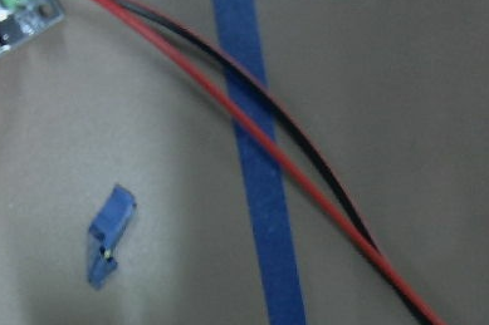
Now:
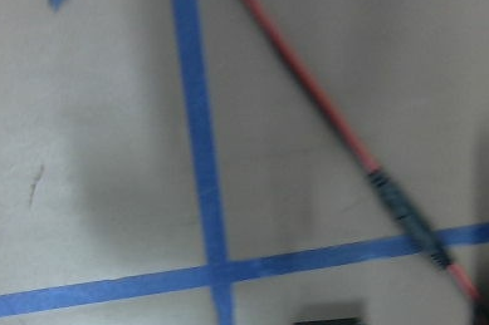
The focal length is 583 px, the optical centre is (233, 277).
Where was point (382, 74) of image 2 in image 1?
out of view
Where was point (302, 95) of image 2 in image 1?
out of view
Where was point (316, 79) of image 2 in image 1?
out of view
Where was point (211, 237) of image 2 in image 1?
out of view
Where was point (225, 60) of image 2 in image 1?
out of view
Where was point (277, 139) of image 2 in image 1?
out of view
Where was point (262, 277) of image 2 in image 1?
out of view
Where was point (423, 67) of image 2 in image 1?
out of view
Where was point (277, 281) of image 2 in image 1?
out of view
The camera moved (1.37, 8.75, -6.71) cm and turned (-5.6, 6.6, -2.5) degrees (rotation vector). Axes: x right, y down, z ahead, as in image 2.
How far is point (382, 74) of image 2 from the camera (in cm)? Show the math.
In image 1: out of view, so can't triangulate
Depth by eye: about 24.5 cm
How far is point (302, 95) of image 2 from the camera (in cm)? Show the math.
In image 1: out of view, so can't triangulate
Depth by eye: about 24.3 cm
